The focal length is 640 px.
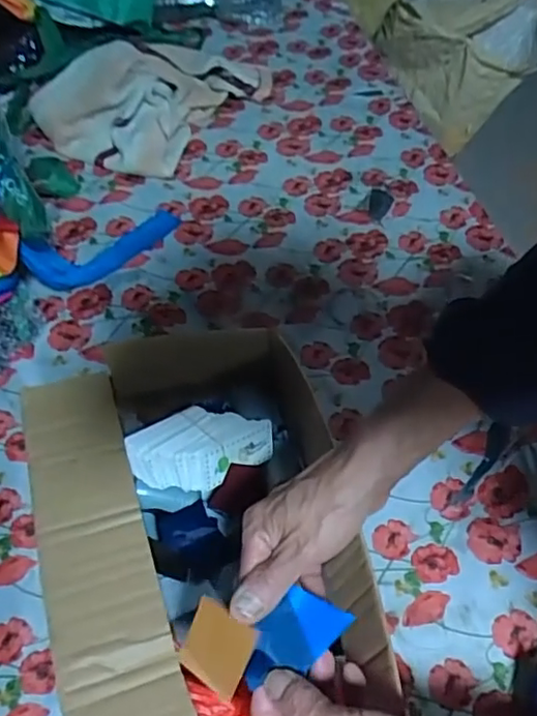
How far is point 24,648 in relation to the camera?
540 millimetres

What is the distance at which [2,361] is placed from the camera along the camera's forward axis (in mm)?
734

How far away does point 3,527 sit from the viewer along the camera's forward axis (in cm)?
61.1

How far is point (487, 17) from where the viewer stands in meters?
1.566

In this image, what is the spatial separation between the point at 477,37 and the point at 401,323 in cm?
114.1

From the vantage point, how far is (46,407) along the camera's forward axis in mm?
591

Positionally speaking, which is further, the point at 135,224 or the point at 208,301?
the point at 135,224

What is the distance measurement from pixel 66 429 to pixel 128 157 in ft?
1.601

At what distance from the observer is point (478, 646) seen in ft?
1.675

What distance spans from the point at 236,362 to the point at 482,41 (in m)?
1.306

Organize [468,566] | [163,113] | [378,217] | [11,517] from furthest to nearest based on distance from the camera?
1. [163,113]
2. [378,217]
3. [11,517]
4. [468,566]

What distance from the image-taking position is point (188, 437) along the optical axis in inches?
21.90

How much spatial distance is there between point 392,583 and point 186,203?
0.574 m

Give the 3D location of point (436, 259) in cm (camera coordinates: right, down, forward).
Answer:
(21.1, -12.2, 79.8)

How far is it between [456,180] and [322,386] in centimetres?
40.1

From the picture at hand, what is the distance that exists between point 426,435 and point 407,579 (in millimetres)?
214

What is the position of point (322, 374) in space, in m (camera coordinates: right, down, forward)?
(0.060, 0.019, 0.699)

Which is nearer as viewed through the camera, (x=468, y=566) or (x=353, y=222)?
(x=468, y=566)

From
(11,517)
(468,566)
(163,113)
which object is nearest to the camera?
(468,566)

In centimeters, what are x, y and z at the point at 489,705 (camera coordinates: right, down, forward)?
(17.9, 28.1, 48.1)

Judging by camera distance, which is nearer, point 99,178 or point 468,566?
point 468,566

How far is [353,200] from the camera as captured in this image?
0.875 meters

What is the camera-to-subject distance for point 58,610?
463 millimetres
